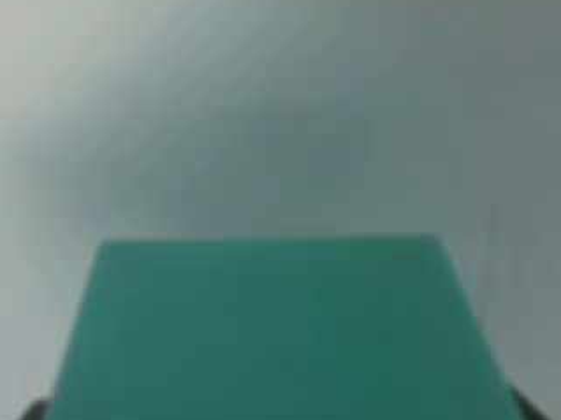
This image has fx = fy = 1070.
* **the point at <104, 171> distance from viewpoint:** 18.6 centimetres
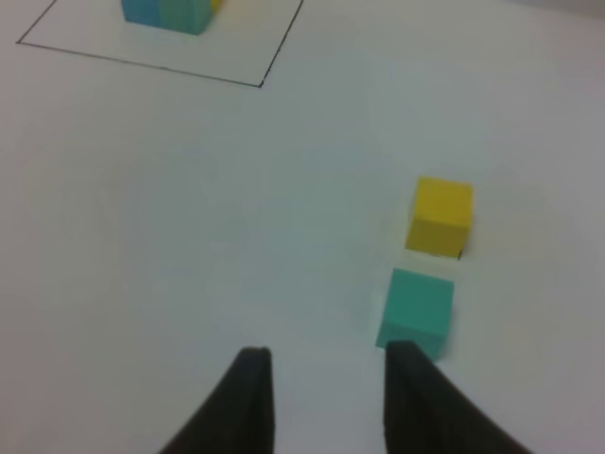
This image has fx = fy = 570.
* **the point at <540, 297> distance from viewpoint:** 41.3 centimetres
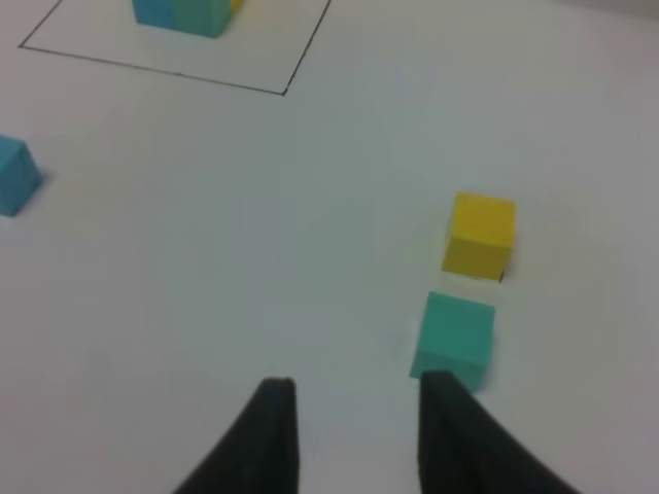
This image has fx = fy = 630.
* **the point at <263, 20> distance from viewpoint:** 61.1 centimetres
